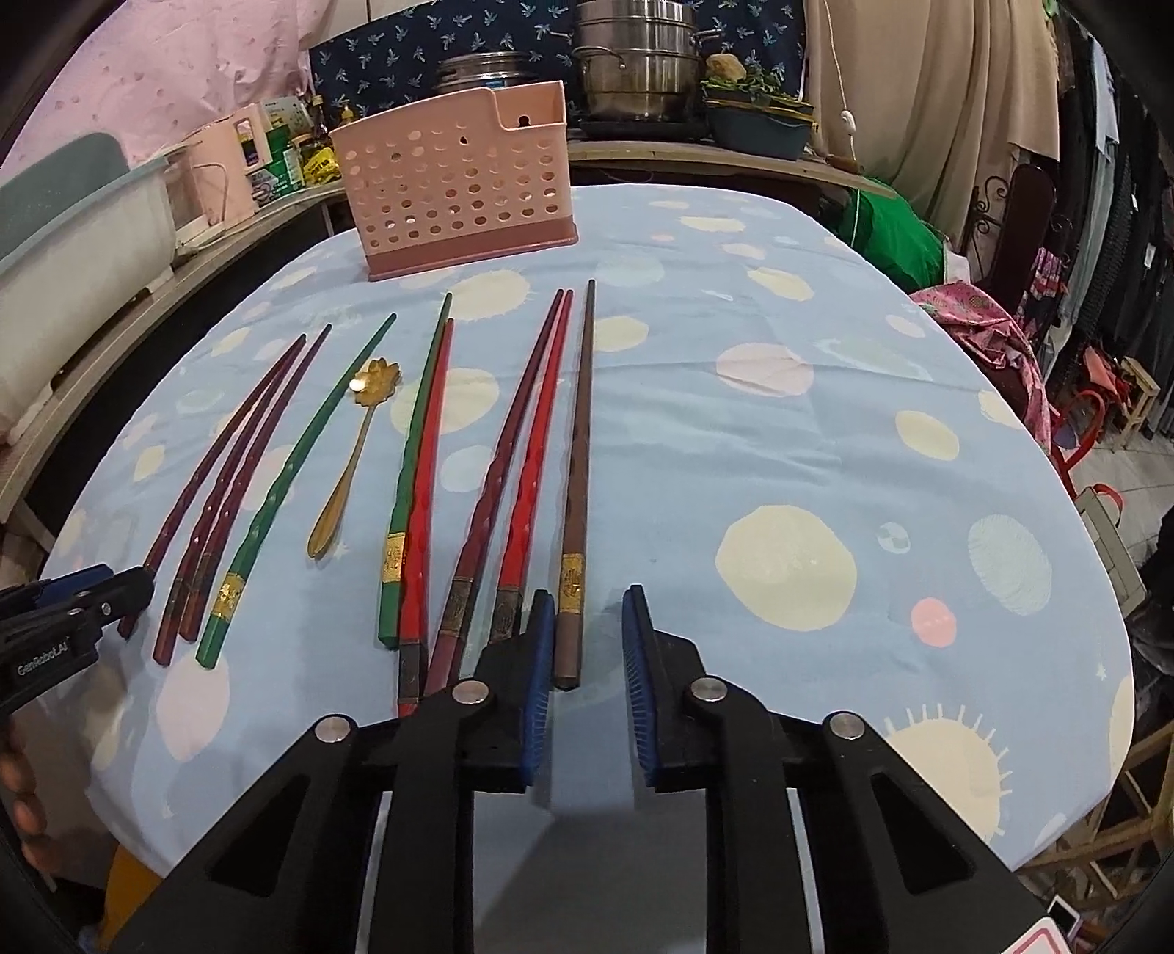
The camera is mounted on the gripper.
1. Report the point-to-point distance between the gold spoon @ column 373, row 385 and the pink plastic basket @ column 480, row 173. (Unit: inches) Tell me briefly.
Just about 7.9 inches.
